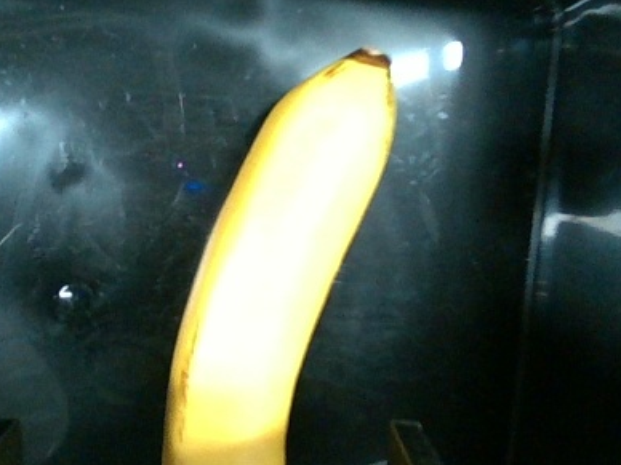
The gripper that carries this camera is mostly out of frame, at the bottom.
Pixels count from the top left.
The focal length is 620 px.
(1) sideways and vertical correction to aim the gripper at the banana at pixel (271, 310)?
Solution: right: 0.7 in / up: 1.5 in
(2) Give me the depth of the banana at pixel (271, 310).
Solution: 6.3 in
